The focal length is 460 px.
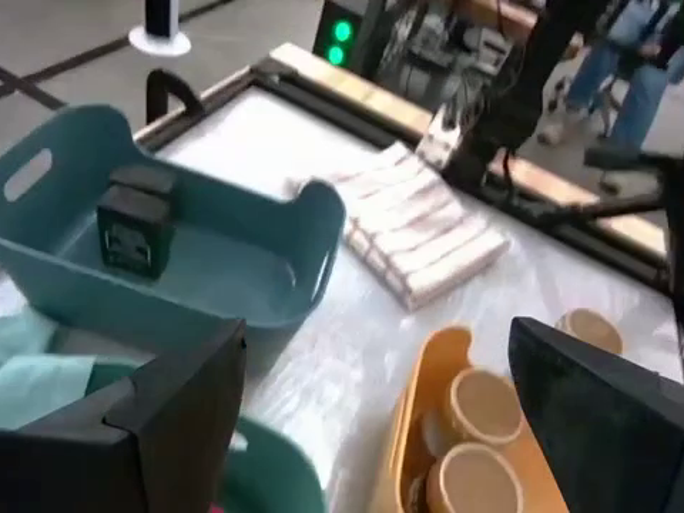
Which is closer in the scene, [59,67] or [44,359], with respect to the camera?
[44,359]

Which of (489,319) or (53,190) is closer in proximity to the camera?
(53,190)

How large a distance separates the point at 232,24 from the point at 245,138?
7.799 feet

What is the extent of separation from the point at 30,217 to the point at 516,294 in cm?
54.2

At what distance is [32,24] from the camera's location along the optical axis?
2.147m

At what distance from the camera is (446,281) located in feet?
1.804

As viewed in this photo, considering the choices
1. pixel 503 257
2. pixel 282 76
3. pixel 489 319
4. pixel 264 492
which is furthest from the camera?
pixel 282 76

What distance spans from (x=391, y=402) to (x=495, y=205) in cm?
38.8

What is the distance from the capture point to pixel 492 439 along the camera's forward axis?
325 mm

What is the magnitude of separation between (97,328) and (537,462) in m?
0.423

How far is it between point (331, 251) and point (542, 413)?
1.062ft

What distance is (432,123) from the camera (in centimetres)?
78.6

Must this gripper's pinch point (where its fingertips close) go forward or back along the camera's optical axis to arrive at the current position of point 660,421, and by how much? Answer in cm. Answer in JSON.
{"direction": "back", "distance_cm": 4.7}

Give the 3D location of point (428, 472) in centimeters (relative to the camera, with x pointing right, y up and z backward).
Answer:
(6.0, -15.1, -32.1)

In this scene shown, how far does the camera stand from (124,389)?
0.226 ft

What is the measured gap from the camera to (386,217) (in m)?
0.590

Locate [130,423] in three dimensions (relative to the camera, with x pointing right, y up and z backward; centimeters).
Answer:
(-2.8, -2.2, -5.9)

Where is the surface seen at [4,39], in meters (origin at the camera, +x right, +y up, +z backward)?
(-1.490, 0.961, -2.025)

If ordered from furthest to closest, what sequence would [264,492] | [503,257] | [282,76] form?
[282,76], [503,257], [264,492]

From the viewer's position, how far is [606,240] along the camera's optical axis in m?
0.721

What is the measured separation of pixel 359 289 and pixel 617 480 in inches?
18.13

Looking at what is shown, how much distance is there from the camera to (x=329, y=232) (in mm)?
439

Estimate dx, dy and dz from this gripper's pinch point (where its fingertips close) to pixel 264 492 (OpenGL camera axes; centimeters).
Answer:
(-6.2, -13.9, -20.0)

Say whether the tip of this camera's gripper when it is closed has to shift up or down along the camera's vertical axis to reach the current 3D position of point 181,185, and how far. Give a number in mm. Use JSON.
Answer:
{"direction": "up", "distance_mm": 93}

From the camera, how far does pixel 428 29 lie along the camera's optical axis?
277.7cm

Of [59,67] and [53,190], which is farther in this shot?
[59,67]

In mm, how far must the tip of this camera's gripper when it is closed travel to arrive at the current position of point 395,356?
387
